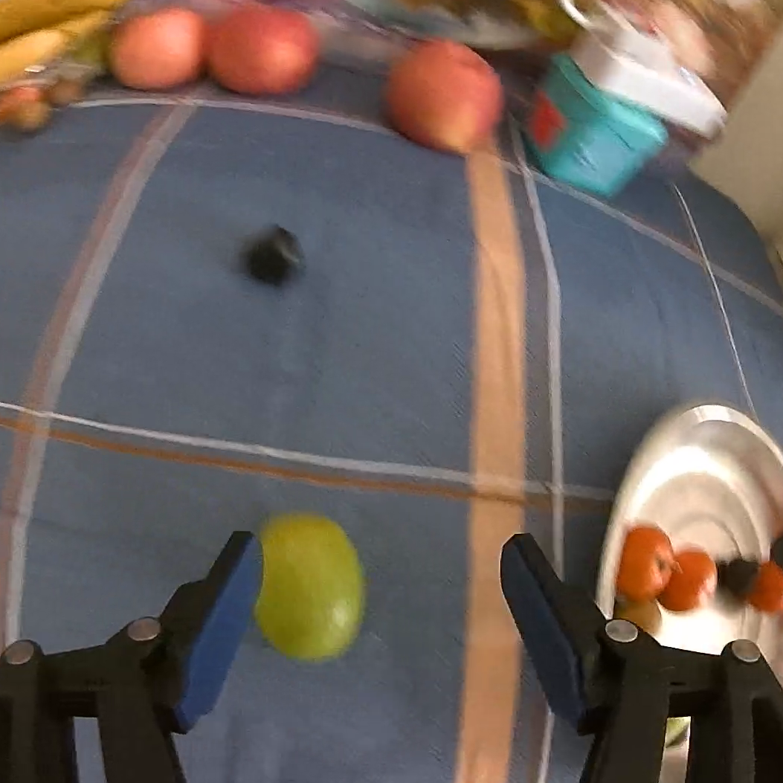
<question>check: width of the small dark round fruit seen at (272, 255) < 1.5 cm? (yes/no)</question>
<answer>No.</answer>
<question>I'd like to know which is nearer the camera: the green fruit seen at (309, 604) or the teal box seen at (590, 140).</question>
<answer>The green fruit.</answer>
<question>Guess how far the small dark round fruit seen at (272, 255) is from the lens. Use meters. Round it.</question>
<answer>0.19 m.</answer>
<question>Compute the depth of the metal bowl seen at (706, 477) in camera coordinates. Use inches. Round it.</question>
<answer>9 in.</answer>
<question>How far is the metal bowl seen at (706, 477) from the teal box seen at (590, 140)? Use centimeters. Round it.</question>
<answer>24 cm.</answer>
